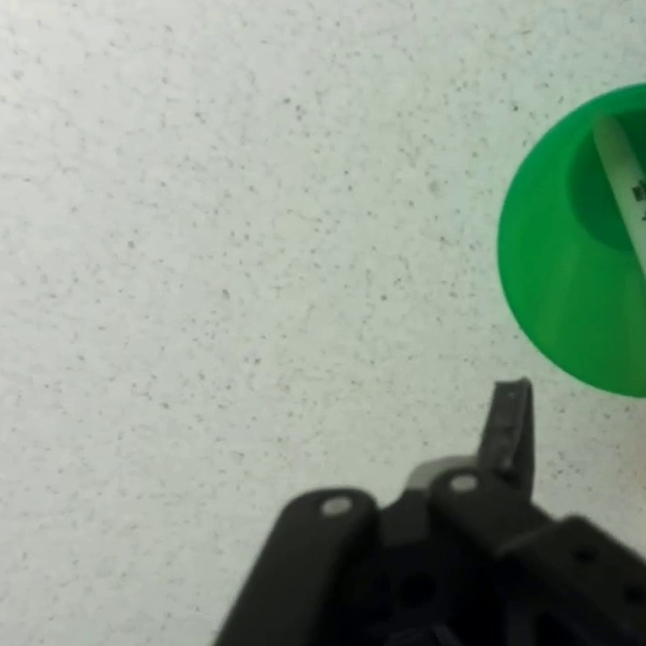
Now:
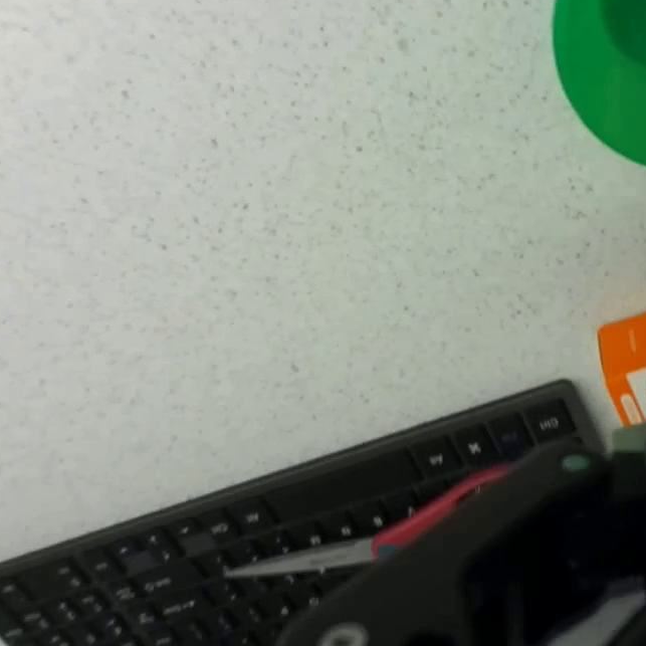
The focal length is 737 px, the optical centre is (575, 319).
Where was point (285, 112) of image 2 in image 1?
[304, 260]
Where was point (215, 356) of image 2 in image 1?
[217, 523]
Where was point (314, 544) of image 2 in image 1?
out of view
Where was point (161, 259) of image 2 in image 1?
[162, 419]
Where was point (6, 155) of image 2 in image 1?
[0, 311]
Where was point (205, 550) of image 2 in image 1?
out of view
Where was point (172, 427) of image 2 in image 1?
[166, 602]
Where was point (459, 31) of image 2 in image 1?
[496, 173]
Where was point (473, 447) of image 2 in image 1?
hidden
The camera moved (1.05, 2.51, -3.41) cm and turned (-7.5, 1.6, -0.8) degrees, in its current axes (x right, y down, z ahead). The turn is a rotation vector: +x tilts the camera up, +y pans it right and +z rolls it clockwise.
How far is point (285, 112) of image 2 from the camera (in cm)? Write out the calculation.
Match in image 1: (304, 260)
Lens distortion: small
Corrected for the turn = (304, 260) rotated by (7.5, -1.6, 0.8) degrees = (276, 156)
Parallax in y = 156 − 112 = 44 px
Pixels from centre = 156 − 319 = -163 px
Depth = (focal length × move down − pixels from centre × move ahead) ÷ parallax = (737 × 2.51 − (-163) × (-3.41)) ÷ 44 = (1849.87 − 555.83) ÷ 44 = 1294.04 ÷ 44 = 29.4 cm
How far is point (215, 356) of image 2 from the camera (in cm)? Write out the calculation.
Match in image 1: (217, 523)
Lens distortion: small
Corrected for the turn = (217, 523) rotated by (7.5, -1.6, 0.8) degrees = (199, 419)
Parallax in y = 419 − 356 = 63 px
Pixels from centre = 419 − 319 = 100 px
Depth = (focal length × move down − pixels from centre × move ahead) ÷ parallax = (737 × 2.51 − 100 × (-3.41)) ÷ 63 = (1849.87 − (-341)) ÷ 63 = 2190.87 ÷ 63 = 34.8 cm
